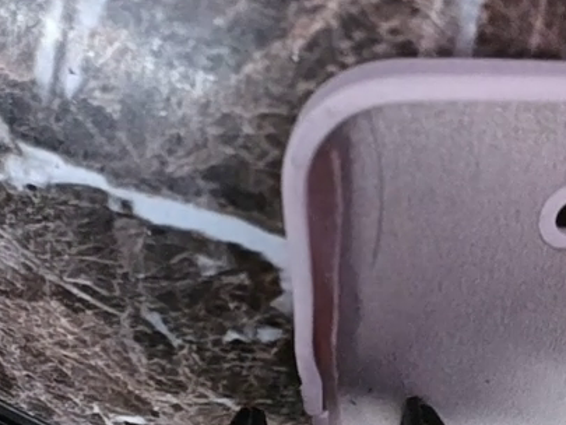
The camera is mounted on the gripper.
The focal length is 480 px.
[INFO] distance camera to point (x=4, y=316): 4.0 in
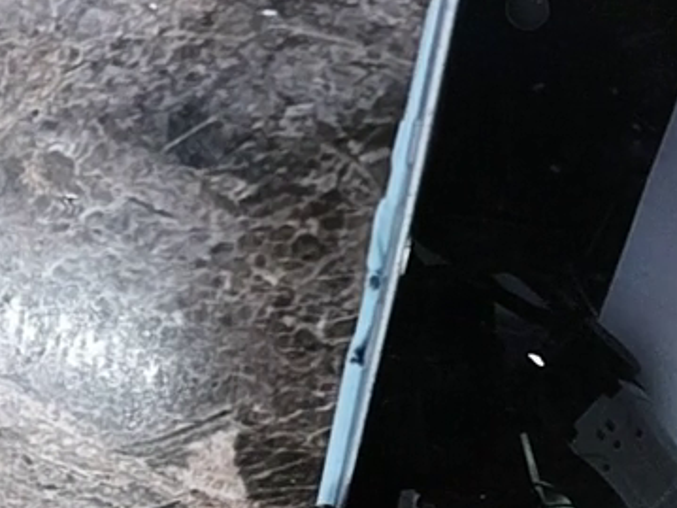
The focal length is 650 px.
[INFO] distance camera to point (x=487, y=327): 3.6 in
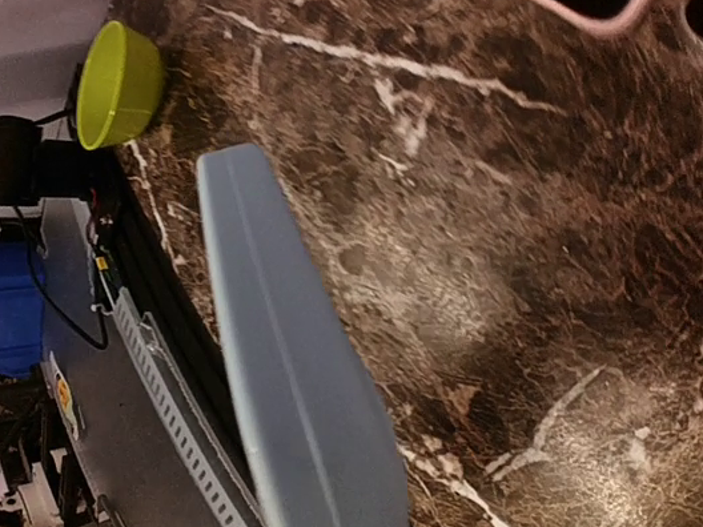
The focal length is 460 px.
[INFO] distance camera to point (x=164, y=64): 13.7 in
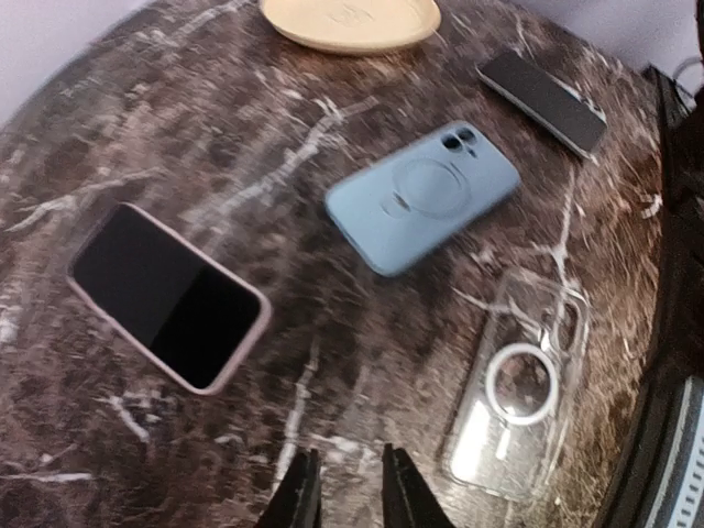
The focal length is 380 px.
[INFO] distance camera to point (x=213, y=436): 8.1 in
